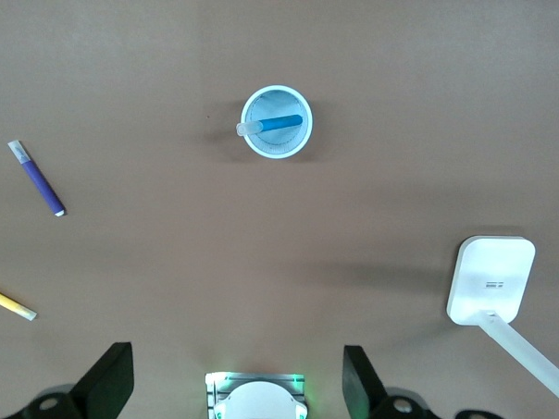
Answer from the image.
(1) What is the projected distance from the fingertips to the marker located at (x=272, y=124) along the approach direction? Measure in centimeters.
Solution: 34.2 cm
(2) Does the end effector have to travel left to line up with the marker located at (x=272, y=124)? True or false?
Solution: false
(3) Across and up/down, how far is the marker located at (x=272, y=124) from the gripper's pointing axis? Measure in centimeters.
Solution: right by 2.4 cm, then up by 15.6 cm
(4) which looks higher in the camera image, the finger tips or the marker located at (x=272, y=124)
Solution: the marker located at (x=272, y=124)
